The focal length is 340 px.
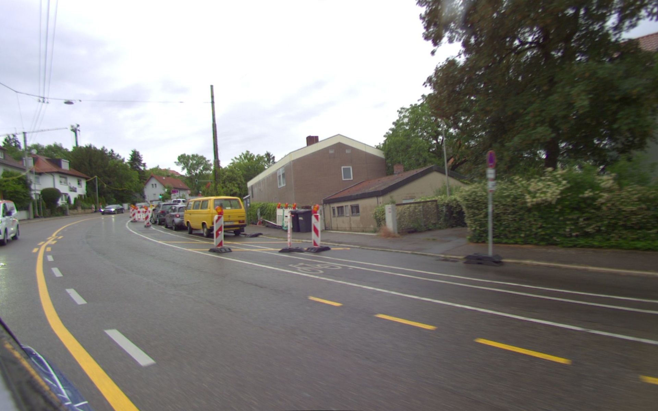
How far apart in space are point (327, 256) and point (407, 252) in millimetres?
2528

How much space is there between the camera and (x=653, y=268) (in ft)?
23.5

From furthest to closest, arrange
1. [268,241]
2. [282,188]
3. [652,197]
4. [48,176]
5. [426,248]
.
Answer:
[48,176] > [282,188] > [268,241] > [426,248] > [652,197]

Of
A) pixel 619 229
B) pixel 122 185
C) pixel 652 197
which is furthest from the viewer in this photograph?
pixel 122 185

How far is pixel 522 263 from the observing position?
821 centimetres

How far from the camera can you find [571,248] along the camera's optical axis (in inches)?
356

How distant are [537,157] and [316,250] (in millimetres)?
8149

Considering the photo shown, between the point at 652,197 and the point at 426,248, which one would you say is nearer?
the point at 652,197

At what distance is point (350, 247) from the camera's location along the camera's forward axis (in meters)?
12.3

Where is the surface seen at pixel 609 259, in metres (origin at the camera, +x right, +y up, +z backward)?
(6.66, -1.26, -7.98)

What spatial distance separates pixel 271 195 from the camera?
43.9m

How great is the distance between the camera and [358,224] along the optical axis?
2911 cm

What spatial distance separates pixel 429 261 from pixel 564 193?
12.2 ft

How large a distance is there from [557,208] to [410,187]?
17.4 meters

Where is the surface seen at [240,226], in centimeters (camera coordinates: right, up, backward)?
(-405, -106, -1658)

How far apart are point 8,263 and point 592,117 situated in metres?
17.7

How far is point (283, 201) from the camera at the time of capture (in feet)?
126

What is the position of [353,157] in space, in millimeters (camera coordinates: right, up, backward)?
(3327, 5007, -37803)

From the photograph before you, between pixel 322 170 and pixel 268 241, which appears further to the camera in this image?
pixel 322 170

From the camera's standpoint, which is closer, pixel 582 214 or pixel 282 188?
pixel 582 214

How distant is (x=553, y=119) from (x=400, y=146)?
90.3 feet

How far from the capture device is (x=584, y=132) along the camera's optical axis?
965 cm

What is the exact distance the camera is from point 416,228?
14082 millimetres
